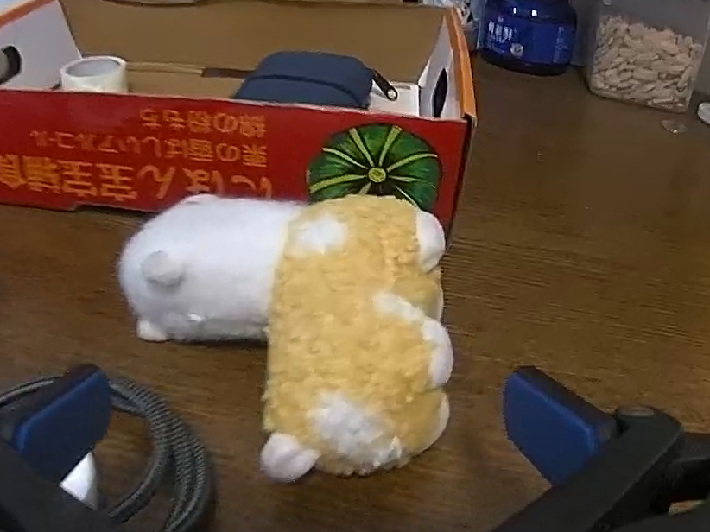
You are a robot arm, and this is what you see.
width (the yellow-and-white plush toy)	5.6 centimeters
sensor-to-yellow-and-white plush toy distance	17.4 centimeters
the cup at pixel (x=90, y=74) range from camera	46.8 centimeters
est. distance the cup at pixel (x=90, y=74) to the yellow-and-white plush toy at pixel (x=358, y=375)	38.1 centimeters
